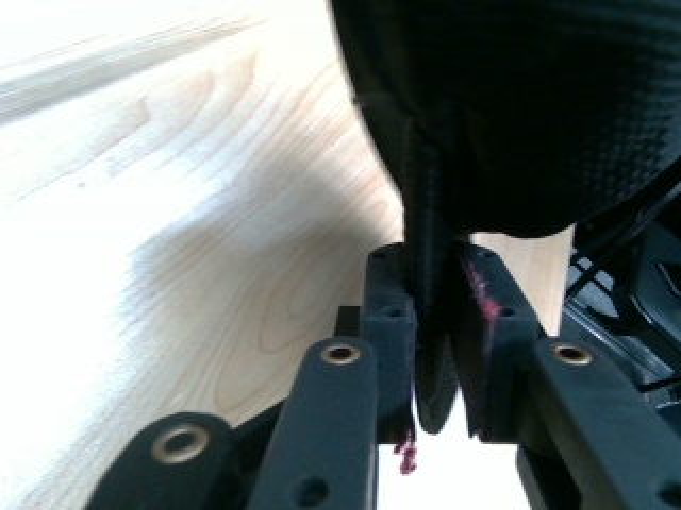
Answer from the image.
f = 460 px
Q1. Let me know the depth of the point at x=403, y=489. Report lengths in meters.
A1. approx. 0.186 metres

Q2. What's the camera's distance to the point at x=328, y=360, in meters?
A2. approx. 0.070 metres

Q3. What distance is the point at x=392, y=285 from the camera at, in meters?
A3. approx. 0.091 metres

